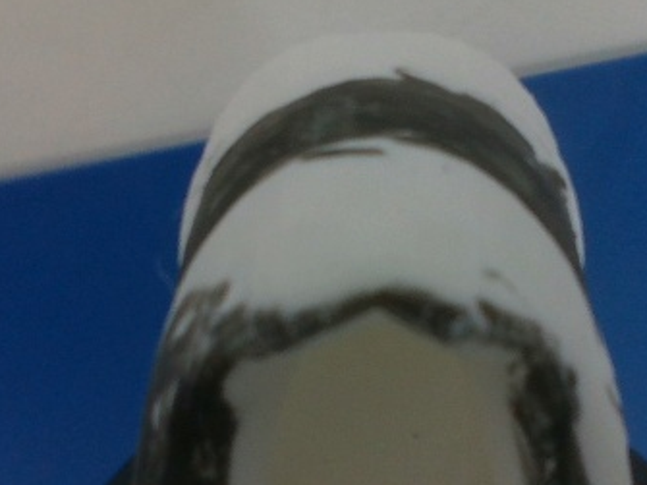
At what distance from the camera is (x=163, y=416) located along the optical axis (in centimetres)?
8.3

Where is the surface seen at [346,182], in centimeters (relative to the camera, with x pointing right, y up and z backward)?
(0.2, 0.6, -8.9)

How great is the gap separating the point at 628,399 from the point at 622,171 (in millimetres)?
50

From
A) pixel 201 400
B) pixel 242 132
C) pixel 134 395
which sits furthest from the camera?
pixel 134 395

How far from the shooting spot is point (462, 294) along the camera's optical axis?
8.5 centimetres

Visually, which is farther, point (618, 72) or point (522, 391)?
point (618, 72)

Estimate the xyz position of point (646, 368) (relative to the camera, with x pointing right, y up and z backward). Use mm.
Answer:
(70, -27, -187)

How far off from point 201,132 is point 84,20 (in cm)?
2.8

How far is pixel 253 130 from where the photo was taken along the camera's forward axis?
0.464ft

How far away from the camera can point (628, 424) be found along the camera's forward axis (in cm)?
18.9

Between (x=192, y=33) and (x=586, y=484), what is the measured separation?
0.353ft

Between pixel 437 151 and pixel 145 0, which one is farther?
pixel 145 0

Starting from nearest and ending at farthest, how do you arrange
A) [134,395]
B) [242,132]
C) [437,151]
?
[437,151], [242,132], [134,395]

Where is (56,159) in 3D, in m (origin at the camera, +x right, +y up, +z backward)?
(-0.050, 0.015, -0.166)

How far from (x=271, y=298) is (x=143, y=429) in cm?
10.2

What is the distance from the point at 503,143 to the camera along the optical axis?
0.16m

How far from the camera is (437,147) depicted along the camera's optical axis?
121mm

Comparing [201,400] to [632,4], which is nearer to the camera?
[201,400]

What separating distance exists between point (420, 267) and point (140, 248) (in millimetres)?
98

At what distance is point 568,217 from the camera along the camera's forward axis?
17.7 cm

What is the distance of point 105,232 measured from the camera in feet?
0.56

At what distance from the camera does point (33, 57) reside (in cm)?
16.2
